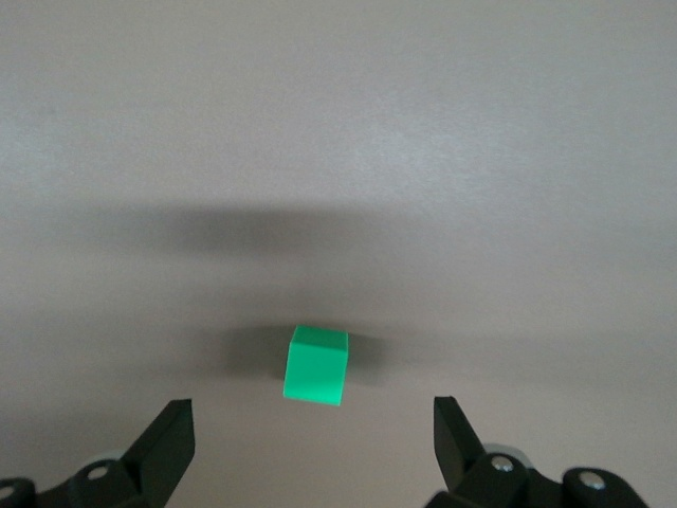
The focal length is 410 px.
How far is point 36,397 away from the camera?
11.32 inches

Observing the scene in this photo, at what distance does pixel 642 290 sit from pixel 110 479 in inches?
12.08

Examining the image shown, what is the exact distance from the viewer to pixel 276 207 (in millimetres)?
263

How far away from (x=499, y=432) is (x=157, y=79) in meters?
0.33

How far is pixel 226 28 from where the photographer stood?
9.69 inches

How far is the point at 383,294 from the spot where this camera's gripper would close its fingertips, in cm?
11.9

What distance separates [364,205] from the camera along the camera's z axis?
0.26m

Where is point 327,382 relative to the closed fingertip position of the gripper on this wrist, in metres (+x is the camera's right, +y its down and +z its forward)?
(0.003, 0.017, 0.083)

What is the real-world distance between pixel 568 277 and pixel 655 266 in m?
0.06

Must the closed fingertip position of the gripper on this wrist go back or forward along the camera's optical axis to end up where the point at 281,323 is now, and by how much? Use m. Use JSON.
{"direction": "forward", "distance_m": 0.112}

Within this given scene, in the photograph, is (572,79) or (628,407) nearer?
(572,79)

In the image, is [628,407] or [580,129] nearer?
[580,129]

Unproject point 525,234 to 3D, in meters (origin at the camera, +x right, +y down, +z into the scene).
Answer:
(0.119, -0.014, 0.263)

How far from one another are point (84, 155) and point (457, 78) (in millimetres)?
240

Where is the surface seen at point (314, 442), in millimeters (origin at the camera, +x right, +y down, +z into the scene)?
(-19, 133, 289)

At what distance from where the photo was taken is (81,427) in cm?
29.1

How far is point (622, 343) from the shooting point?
0.896ft

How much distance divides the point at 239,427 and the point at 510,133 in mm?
267

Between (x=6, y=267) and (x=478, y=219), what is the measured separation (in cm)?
31.5

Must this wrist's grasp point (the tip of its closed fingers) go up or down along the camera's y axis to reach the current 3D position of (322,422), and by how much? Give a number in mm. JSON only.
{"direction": "down", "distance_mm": 58}

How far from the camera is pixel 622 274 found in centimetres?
26.5

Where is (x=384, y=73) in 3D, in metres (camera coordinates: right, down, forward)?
(0.026, -0.111, 0.248)

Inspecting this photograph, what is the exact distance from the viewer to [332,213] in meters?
0.26

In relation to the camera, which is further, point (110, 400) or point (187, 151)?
point (110, 400)

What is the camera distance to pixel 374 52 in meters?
0.25
